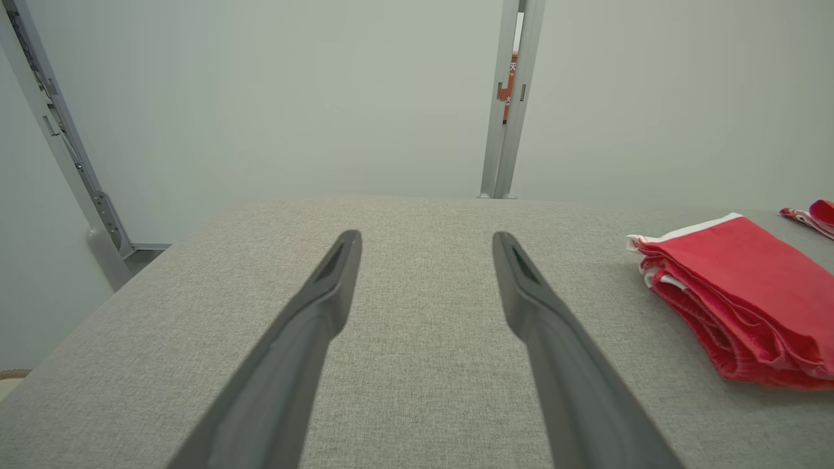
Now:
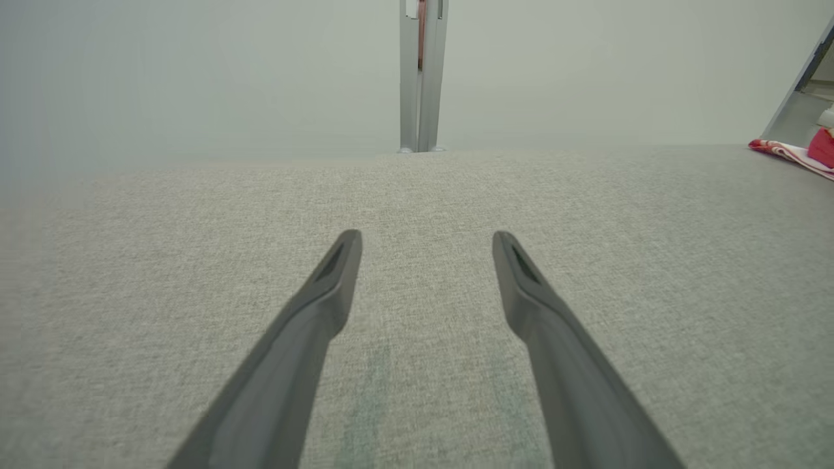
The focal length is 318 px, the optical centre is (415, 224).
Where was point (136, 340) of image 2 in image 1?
[374, 275]
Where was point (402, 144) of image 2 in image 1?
[482, 191]
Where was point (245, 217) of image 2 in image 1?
[407, 228]
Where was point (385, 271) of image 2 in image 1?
[489, 262]
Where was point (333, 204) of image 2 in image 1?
[454, 226]
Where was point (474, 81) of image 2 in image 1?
[545, 145]
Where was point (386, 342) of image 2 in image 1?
[492, 290]
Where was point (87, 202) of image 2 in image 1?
[313, 212]
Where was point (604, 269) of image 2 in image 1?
[617, 275]
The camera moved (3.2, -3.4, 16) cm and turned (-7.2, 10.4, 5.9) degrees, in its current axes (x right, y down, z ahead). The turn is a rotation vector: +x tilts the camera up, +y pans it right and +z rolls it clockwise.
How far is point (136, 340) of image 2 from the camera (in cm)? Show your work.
Same point in image 1: (374, 275)
Lens distortion: too large to triangulate
Estimated depth ≈ 13.4 cm
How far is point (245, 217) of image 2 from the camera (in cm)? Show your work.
Same point in image 1: (407, 228)
Lens distortion: small
With the camera's turn undone = (407, 228) rotated by (7.2, -10.4, -5.9) degrees = (346, 191)
Parallax in x = 346 − 245 = 101 px
Pixels from centre = 346 − 415 = -69 px
Depth = (focal length × move right − pixels from centre × move ahead) ÷ parallax = (318 × 3.2 − (-69) × 16) ÷ 101 = (1017.6 − (-1104)) ÷ 101 = 2121.6 ÷ 101 = 21.0 cm
